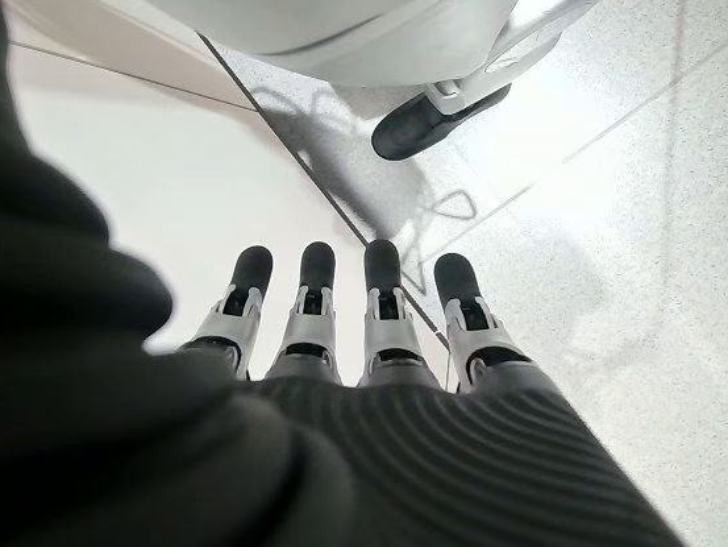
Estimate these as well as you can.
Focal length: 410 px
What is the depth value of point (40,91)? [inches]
9 in
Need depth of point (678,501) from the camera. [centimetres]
60 cm
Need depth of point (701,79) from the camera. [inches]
19 in
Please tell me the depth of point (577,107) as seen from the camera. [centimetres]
52 cm
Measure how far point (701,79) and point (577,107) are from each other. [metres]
0.12 m
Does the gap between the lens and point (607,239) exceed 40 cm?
Yes
